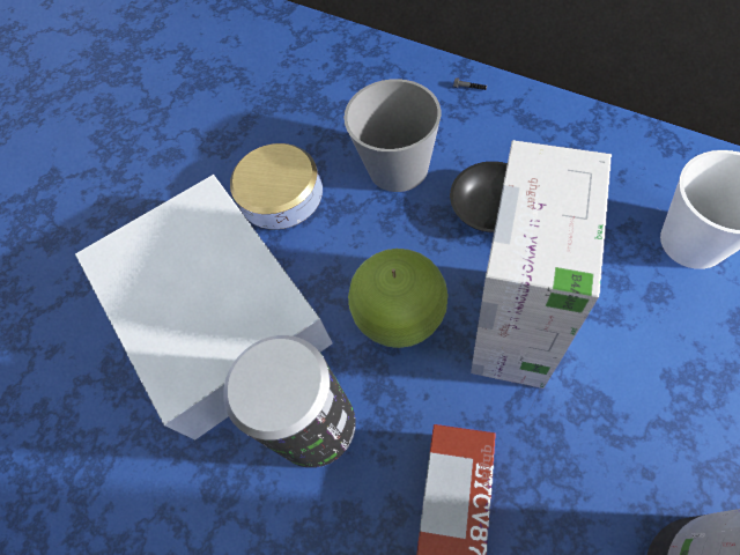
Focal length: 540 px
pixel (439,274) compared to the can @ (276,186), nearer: pixel (439,274)
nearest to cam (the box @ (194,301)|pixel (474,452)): pixel (474,452)
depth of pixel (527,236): 0.298 m
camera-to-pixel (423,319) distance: 0.410 m
